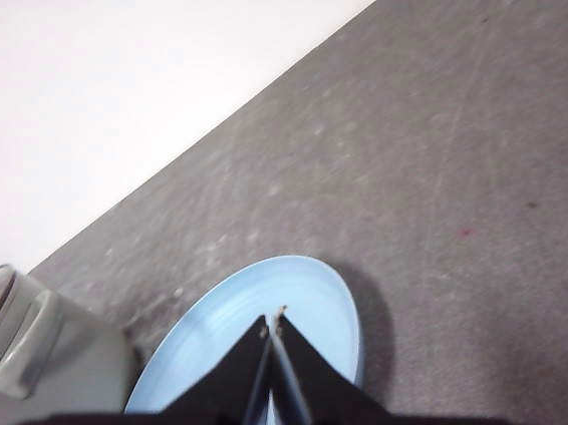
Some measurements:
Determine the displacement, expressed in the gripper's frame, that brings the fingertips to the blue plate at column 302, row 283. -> right 0.9 inches, down 2.9 inches and forward 6.8 inches
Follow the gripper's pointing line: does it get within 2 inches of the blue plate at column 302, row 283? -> no
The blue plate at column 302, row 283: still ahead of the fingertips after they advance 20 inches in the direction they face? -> no
